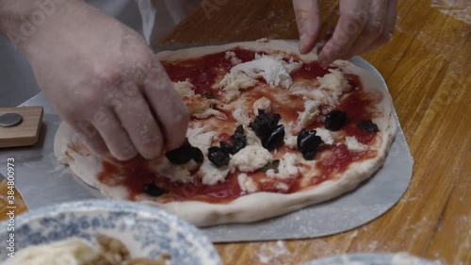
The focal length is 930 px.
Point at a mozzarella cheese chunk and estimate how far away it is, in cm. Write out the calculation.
Pixel: (268, 70)
Endpoints: (233, 67), (298, 68)
Size in the image = sqrt((298 - 233)^2 + (68 - 67)^2) = 65 px
True size ≈ 6.5 cm
Depth = focal length * true size / size in the image = 930 * 6.5 / 65 = 93.0 cm
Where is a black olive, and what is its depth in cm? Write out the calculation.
Pixel: (265, 123)
Endpoints: (253, 130), (279, 114)
Size in the image = sqrt((279 - 253)^2 + (130 - 114)^2) = 31 px
True size ≈ 2.8 cm
Depth = focal length * true size / size in the image = 930 * 2.8 / 31 = 84.0 cm
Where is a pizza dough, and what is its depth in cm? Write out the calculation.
Pixel: (258, 199)
Endpoints: (74, 173), (394, 134)
Size in the image = sqrt((394 - 74)^2 + (173 - 134)^2) = 322 px
True size ≈ 28.0 cm
Depth = focal length * true size / size in the image = 930 * 28.0 / 322 = 80.9 cm
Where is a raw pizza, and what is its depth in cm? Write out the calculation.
Pixel: (252, 137)
Endpoints: (74, 173), (391, 106)
Size in the image = sqrt((391 - 74)^2 + (173 - 106)^2) = 324 px
True size ≈ 29.7 cm
Depth = focal length * true size / size in the image = 930 * 29.7 / 324 = 85.2 cm
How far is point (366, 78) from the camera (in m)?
0.929
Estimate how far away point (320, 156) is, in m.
0.844
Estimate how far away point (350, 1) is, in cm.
85.3
